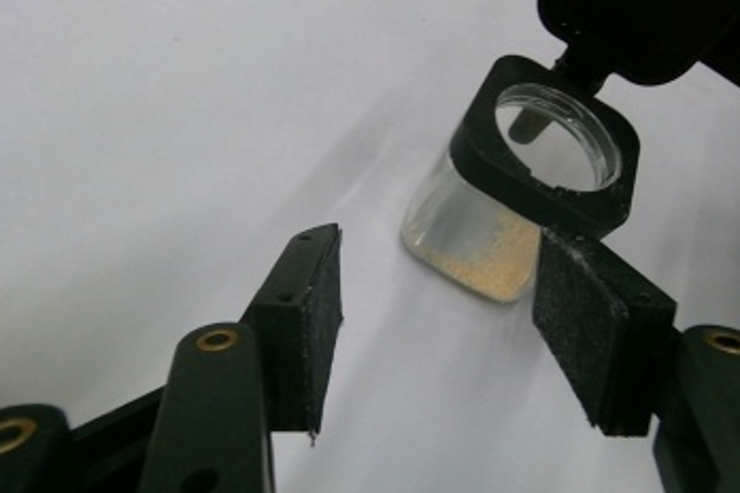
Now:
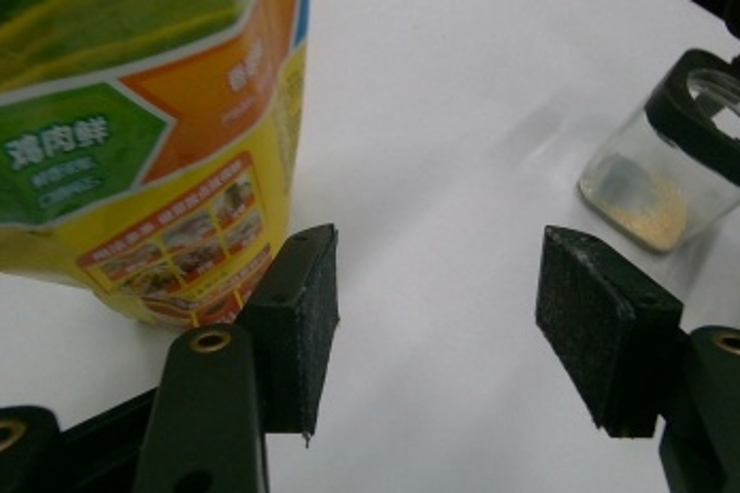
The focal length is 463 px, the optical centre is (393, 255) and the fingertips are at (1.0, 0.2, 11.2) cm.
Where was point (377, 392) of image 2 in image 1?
out of view
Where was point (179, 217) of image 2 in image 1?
out of view
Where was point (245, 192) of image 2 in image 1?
out of view
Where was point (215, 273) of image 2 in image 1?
out of view
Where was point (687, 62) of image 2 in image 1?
[498, 76]
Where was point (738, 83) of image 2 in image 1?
[564, 96]
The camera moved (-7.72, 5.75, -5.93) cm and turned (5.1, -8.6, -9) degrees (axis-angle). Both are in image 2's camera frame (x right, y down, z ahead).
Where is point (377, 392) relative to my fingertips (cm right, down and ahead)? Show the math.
Same point in image 1: out of view, so can't triangulate
Depth by eye: about 20.2 cm
Right of the camera = (x - centre x) * depth / focal length = (377 - 393) * 20.2 / 463 = -0.7 cm
Down from the camera = (y - centre y) * depth / focal length = (392 - 255) * 20.2 / 463 = 6.0 cm
From the fingertips = (right, down, depth) - fingertips = (-0.7, 6.0, 20.2) - (1.0, 0.2, 11.2) = (-1.7, 5.8, 9.0) cm
Would the fingertips close on that exact spot? no
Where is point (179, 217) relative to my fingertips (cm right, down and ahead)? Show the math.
Same point in image 1: out of view, so can't triangulate
Depth by eye: about 12.4 cm
Right of the camera = (x - centre x) * depth / focal length = (179 - 393) * 12.4 / 463 = -5.7 cm
Down from the camera = (y - centre y) * depth / focal length = (217 - 255) * 12.4 / 463 = -1.0 cm
From the fingertips = (right, down, depth) - fingertips = (-5.7, -1.0, 12.4) - (1.0, 0.2, 11.2) = (-6.7, -1.2, 1.2) cm
Would the fingertips close on that exact spot? no
